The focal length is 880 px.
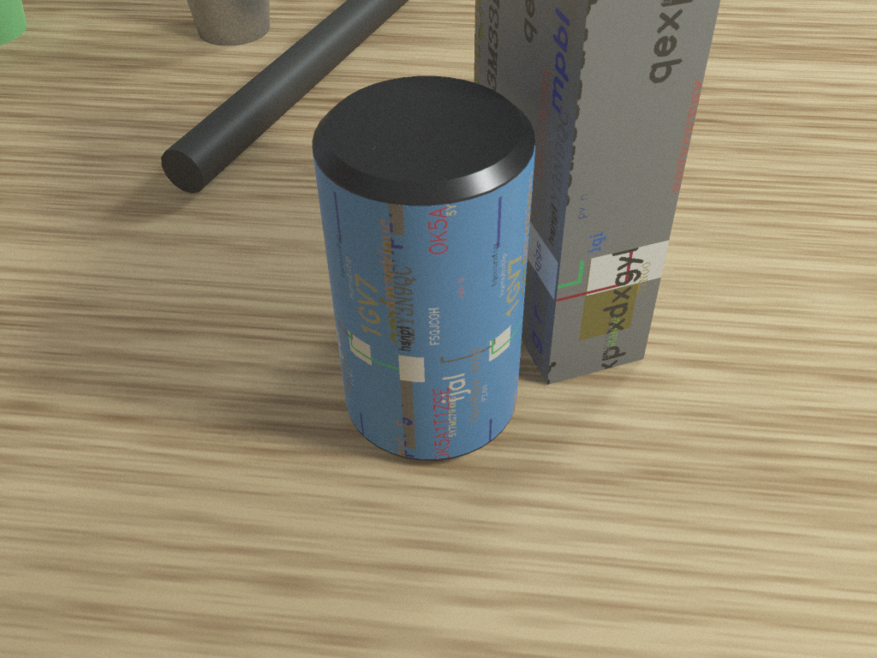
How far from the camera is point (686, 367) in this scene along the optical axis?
354 millimetres

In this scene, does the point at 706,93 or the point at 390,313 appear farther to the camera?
the point at 706,93

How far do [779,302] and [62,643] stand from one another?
305 millimetres

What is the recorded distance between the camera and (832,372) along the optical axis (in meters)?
0.351

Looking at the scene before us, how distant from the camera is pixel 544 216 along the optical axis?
1.010 ft

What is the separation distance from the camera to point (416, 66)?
53.4 centimetres

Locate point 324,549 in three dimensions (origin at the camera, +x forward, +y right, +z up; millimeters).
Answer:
(297, -38, -74)

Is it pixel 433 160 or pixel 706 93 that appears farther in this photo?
pixel 706 93

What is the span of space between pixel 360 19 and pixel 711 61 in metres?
0.214

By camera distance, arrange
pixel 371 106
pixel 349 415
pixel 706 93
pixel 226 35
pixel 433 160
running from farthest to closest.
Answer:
pixel 226 35 → pixel 706 93 → pixel 349 415 → pixel 371 106 → pixel 433 160

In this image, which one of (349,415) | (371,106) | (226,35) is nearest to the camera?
(371,106)

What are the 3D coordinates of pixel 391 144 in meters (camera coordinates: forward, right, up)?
(0.252, -0.013, 0.053)

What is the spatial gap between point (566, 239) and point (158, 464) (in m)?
0.168

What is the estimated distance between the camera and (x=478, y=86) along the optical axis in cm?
27.4

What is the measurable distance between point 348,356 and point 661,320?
0.478 ft

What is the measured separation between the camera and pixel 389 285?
261 mm

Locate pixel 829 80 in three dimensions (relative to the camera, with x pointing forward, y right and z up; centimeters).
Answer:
(51.6, 22.8, 14.5)

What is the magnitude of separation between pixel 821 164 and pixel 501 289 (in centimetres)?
26.5

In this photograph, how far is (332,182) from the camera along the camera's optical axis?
248 millimetres

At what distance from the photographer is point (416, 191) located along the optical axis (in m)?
0.238

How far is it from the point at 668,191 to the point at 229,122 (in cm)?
24.4

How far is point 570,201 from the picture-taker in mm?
286

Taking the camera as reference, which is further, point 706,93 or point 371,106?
point 706,93
